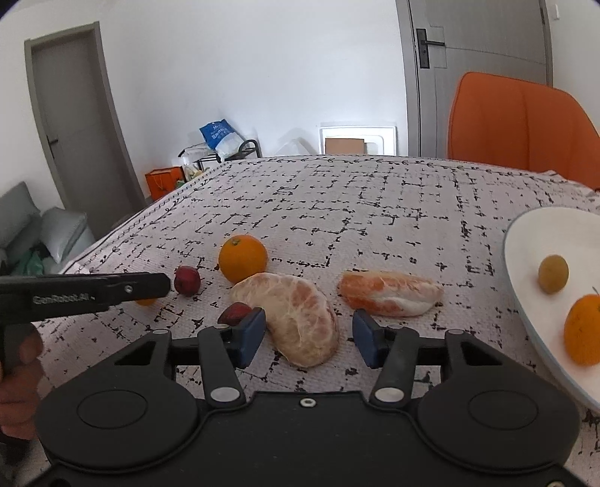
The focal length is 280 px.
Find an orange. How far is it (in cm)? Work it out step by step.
Position in the image: (242, 256)
Edge pixels: (219, 266), (264, 247)
Size in pixels = √((264 − 219)² + (266 − 247)²) = 49 px
Actual size ≈ 3.7 cm
Depth = focal length × actual size ÷ size in pixels = 280 × 3.7 ÷ 49 = 21.1 cm
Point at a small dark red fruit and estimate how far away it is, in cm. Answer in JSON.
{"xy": [188, 281], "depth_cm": 19.8}
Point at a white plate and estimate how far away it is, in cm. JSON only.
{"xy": [525, 254], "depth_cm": 15.0}
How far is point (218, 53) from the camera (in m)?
1.484
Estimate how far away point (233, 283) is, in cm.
20.6
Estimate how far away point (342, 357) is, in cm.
14.6
